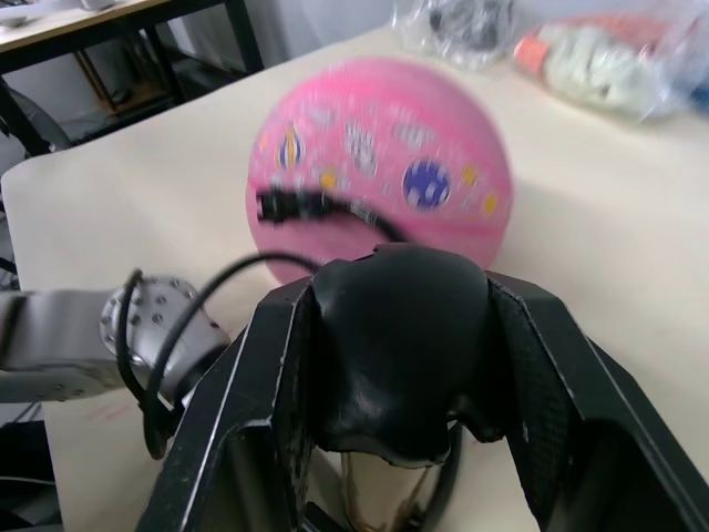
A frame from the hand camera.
Now find how far point [540, 298] is from point [112, 308]. Give it in centimeters. Number only.
Answer:
24.8
Tell me how far into the scene point [398, 418] sits, measured from the camera. Give it in centimeters. Number only.
Answer:
6.7
Nearer to camera: point [11, 207], or point [403, 207]?
Answer:
point [403, 207]
Work out how far point [112, 308] is from the camera's viewpoint. Give it in centimeters. Number only.
Answer:
24.9
Distance of point [540, 298] from the lens in centimeters? Number only.
Answer:
7.2
